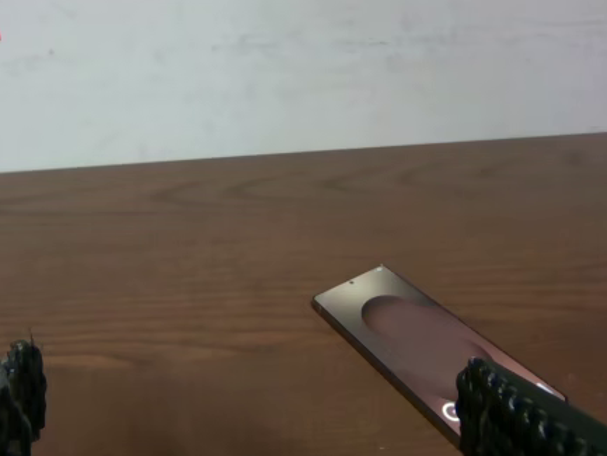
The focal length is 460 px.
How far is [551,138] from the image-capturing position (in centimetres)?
69.6

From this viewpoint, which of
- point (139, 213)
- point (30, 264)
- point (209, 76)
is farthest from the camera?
point (209, 76)

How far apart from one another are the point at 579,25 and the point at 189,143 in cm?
52.6

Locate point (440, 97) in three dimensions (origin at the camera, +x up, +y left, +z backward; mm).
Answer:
(175, -182, -625)

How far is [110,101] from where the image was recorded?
20.85 inches

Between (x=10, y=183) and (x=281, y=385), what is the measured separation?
1.424 feet

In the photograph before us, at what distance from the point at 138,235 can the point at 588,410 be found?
0.378 meters

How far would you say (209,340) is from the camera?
324 millimetres

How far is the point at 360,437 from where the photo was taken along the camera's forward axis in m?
0.268

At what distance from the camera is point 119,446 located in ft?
0.825

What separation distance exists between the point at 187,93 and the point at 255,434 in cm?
41.7

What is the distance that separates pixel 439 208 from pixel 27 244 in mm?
420

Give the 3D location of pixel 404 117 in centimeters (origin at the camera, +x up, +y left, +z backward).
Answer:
(15.0, -13.4, -62.7)

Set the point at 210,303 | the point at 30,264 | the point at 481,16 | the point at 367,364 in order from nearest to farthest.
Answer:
the point at 367,364 < the point at 210,303 < the point at 30,264 < the point at 481,16

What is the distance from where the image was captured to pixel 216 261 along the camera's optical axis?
402mm

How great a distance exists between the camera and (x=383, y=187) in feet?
1.771

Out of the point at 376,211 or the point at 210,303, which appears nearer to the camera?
the point at 210,303

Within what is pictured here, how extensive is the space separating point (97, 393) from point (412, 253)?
0.286 m

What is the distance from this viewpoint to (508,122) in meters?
0.667

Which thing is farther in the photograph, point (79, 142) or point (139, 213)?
point (79, 142)

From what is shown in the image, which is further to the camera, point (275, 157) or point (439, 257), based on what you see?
point (275, 157)

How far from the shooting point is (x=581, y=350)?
33.6 centimetres

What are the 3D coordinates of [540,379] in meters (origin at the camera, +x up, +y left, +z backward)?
(-0.098, -0.152, -0.310)
